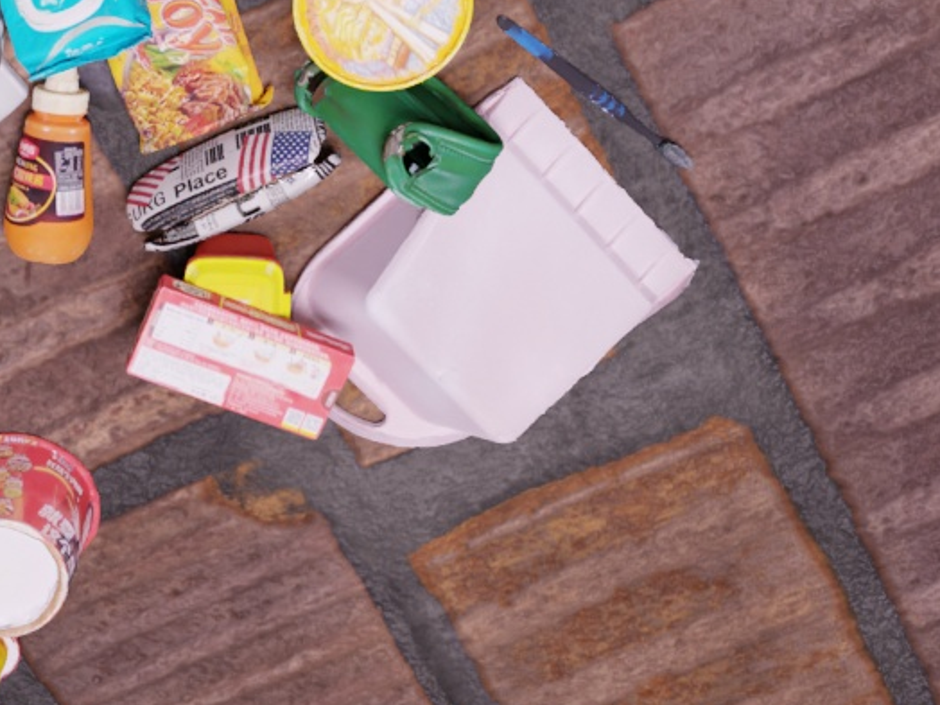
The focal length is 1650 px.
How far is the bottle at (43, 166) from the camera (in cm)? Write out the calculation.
Edges: (49, 77), (48, 264)
Physical size ≈ 13.9 cm
Apparent size = √((49 - 48)² + (264 - 77)²) = 187 px
Depth = focal length · physical size / apparent size = 1650 · 13.9 / 187 = 122.6 cm
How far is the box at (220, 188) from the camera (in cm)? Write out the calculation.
Edges: (132, 225), (328, 133)
Physical size ≈ 16.0 cm
Apparent size = √((328 - 132)² + (225 - 133)²) = 217 px
Depth = focal length · physical size / apparent size = 1650 · 16.0 / 217 = 121.7 cm
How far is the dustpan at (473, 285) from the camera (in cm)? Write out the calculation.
Edges: (334, 422), (607, 169)
Physical size ≈ 28.7 cm
Apparent size = √((607 - 334)² + (422 - 169)²) = 372 px
Depth = focal length · physical size / apparent size = 1650 · 28.7 / 372 = 127.3 cm
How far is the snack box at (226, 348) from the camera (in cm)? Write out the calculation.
Edges: (142, 323), (337, 394)
Physical size ≈ 15.1 cm
Apparent size = √((337 - 142)² + (394 - 323)²) = 208 px
Depth = focal length · physical size / apparent size = 1650 · 15.1 / 208 = 119.8 cm
